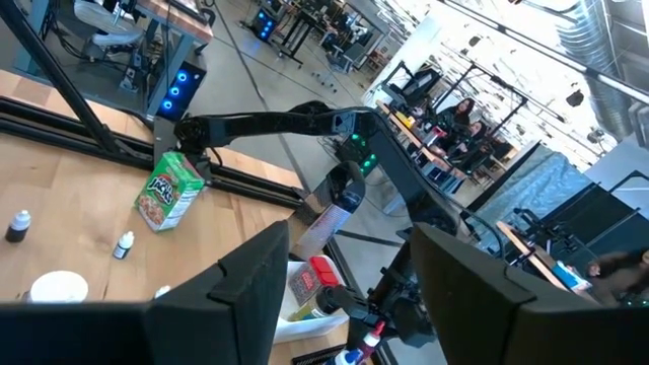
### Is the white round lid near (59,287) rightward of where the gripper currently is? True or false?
false

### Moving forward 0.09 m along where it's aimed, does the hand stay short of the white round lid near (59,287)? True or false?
true

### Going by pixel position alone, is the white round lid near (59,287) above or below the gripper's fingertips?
below

